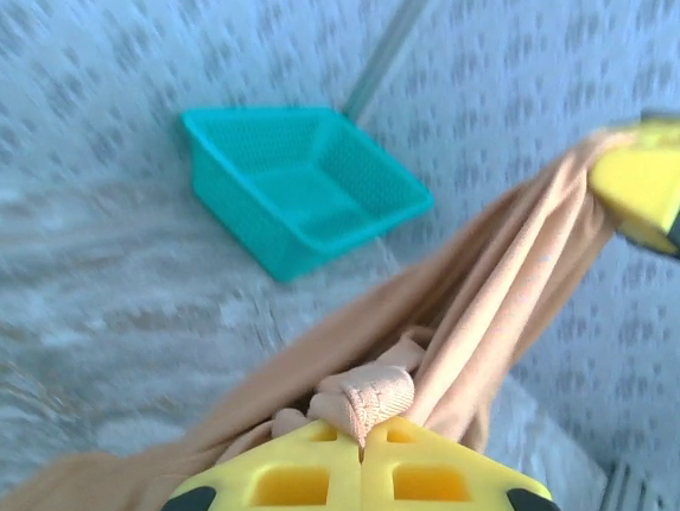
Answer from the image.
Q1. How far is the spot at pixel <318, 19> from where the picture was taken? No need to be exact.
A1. Around 67 cm

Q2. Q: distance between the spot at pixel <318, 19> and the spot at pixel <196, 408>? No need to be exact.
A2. Around 54 cm

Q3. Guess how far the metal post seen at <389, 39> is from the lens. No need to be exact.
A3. Around 79 cm

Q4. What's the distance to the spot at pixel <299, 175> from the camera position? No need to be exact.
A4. Around 83 cm

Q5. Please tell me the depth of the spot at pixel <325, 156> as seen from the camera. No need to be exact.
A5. Around 86 cm

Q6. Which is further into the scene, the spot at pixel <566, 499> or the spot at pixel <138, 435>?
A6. The spot at pixel <566, 499>

